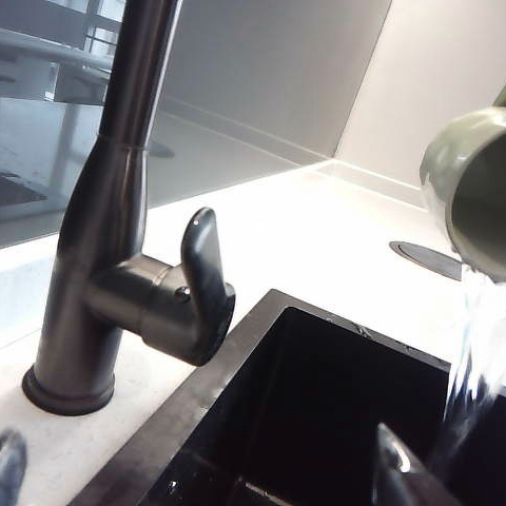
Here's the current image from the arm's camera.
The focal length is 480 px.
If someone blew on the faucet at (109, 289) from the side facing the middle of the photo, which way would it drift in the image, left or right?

left

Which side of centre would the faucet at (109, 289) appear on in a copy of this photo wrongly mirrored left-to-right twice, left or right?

left

